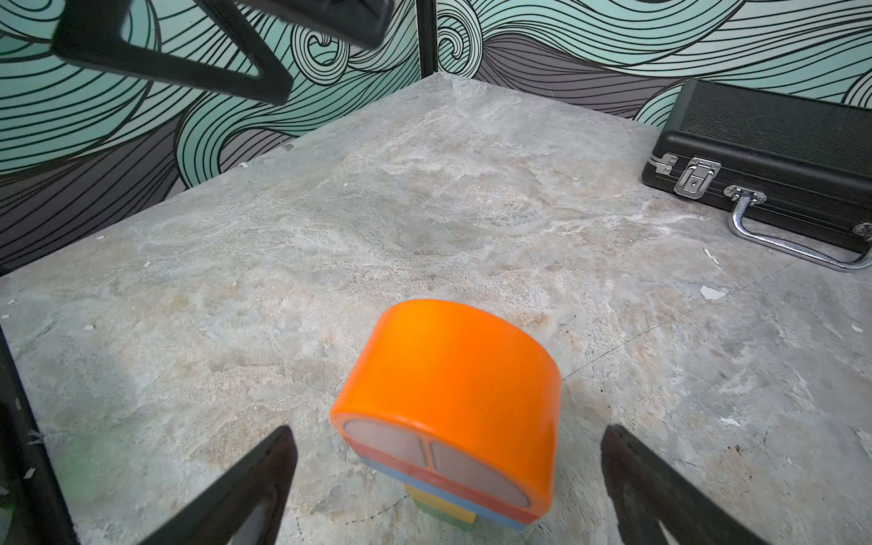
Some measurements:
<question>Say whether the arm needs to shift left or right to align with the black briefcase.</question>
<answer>Pretty sure it's right.</answer>
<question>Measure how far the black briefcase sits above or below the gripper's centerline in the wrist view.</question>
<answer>It's 46 millimeters up.</answer>
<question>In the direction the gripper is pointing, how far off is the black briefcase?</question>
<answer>Estimated 259 millimeters.</answer>
